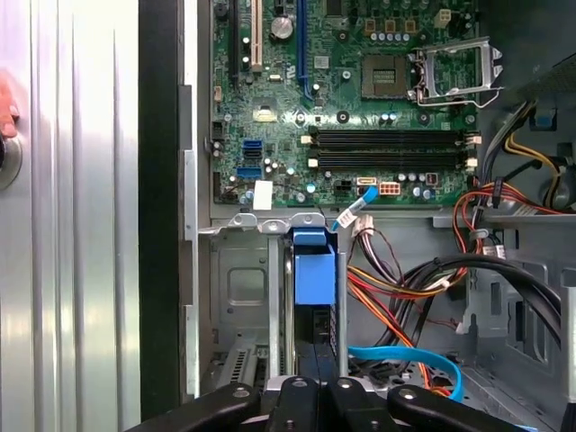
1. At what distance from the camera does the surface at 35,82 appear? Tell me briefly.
About 34.0 centimeters from the camera.
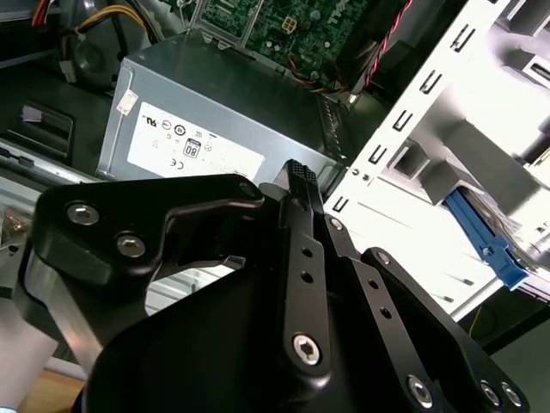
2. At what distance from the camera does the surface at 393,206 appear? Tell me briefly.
About 41.0 centimeters from the camera.
